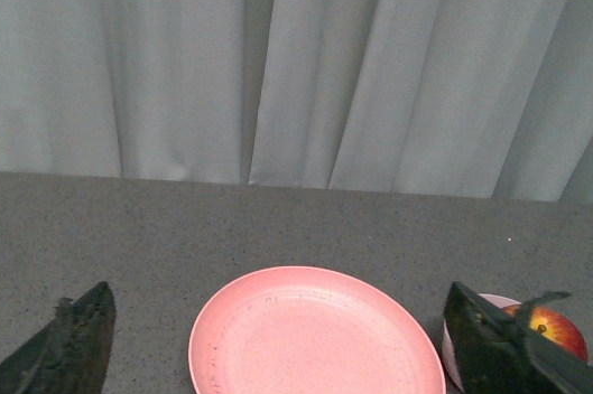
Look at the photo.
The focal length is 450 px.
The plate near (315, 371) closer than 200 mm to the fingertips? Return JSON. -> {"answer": false}
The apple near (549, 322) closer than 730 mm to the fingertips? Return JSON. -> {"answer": true}
